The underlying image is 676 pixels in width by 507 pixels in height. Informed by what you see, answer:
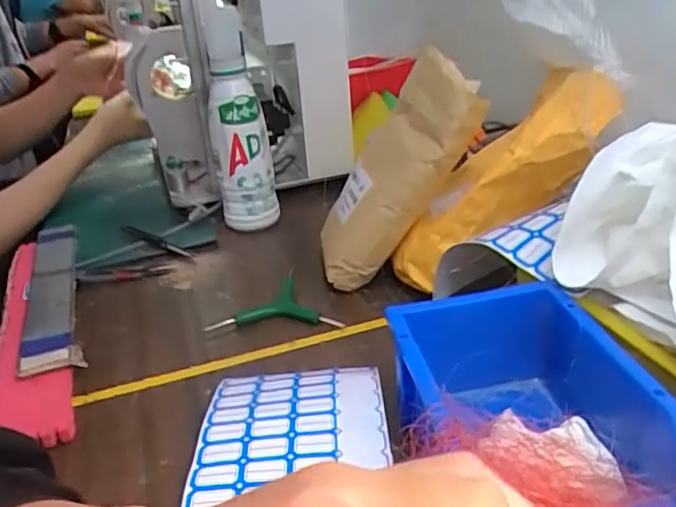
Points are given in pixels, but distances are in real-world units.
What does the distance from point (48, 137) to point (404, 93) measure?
1271mm

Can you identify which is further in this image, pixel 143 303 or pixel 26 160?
pixel 26 160

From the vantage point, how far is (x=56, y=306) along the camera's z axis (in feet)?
1.89

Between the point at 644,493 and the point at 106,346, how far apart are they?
43.3 centimetres

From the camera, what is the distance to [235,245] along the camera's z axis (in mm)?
731

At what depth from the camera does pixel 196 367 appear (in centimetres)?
50.6

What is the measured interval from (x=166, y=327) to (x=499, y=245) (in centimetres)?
31.0

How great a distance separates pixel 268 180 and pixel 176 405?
13.60 inches

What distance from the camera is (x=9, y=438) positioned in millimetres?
301

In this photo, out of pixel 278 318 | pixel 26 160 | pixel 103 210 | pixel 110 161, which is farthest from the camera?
pixel 26 160

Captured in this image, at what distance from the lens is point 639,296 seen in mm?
401

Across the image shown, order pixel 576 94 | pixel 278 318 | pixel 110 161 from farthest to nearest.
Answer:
pixel 110 161 > pixel 278 318 > pixel 576 94

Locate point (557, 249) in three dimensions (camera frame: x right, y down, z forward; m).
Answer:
(0.147, -0.003, 0.415)

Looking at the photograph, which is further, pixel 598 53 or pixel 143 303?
pixel 143 303

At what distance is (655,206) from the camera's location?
0.37 m

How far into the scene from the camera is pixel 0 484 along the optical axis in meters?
0.25

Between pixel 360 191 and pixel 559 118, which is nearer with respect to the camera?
pixel 559 118

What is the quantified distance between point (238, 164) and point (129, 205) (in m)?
0.24

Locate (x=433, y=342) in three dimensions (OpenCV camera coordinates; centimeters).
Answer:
(6.7, 6.3, 43.5)

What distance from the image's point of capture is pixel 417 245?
0.57 m

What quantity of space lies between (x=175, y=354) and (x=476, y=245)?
0.869 feet

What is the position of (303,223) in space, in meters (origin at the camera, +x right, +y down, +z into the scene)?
(-0.041, -0.036, 0.741)

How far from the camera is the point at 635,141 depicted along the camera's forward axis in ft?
1.36
